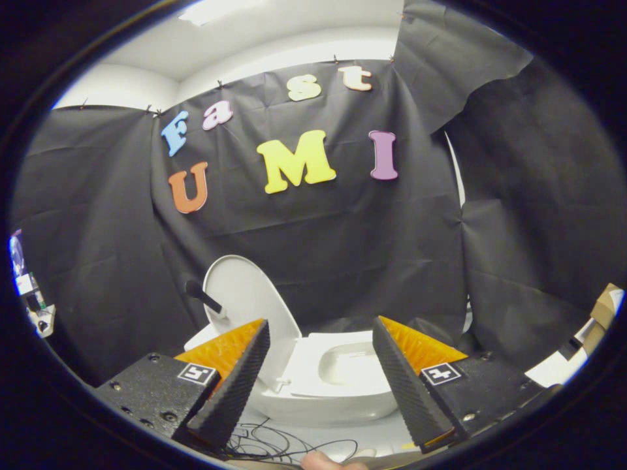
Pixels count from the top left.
Distance of the point at <462, 235> relative to the draped black cloth wall near <324, 229>? Reply in plain English.
=> approx 74.6 centimeters
Give the depth of the draped black cloth wall near <324, 229> relative to the camera. Reply in plain English.
=> Around 116.7 centimeters.
How far does the point at <223, 207> lie from the point of view of this shot? Reply in plain English.
=> Approximately 121.6 centimeters.
What's the depth to the point at <462, 235>? Reply in plain English.
=> Depth: 86.8 centimeters.
how far away is the point at <414, 301> from the point at <385, 154>
Reply in plain English.
=> 101.6 centimeters
Estimate the distance from the camera to the point at <385, 154>. Reply in plain English.
=> Looks like 98.2 centimeters.
